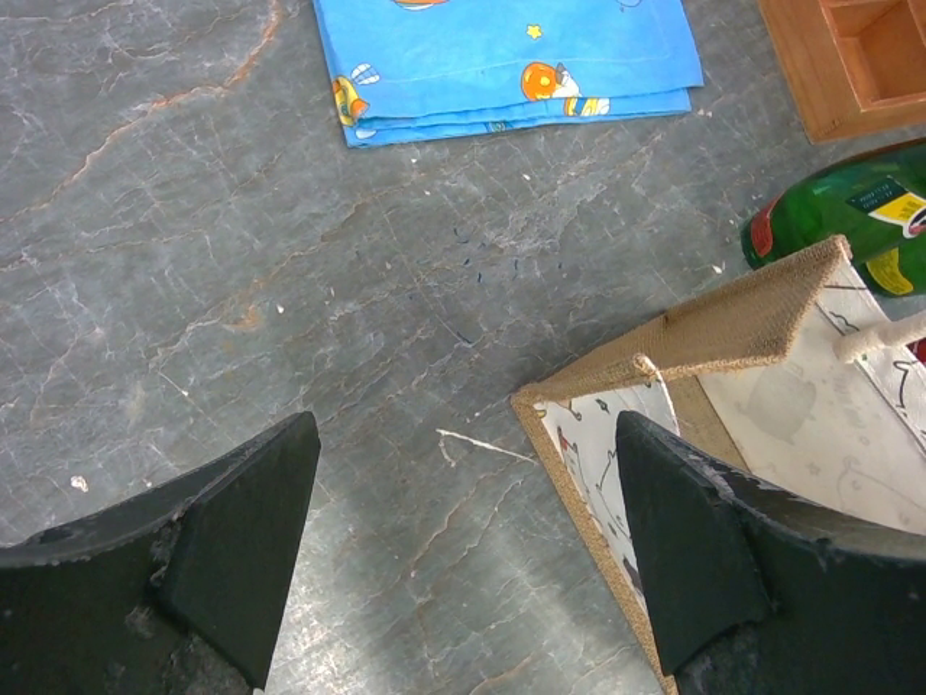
Q1. The cream handle located at [873, 340] — left of the gripper or not?
A1. No.

Q2. How far does the arm still need to advance before the fingertips are even with the bag located at [847, 397]? Tell me briefly.
A2. 0.084 meters more.

Q3. Which side of the fingers is the bag located at [847, 397] on, and how far over? Tell me briefly.
A3. For the bag located at [847, 397]: 0.199 meters to the right.

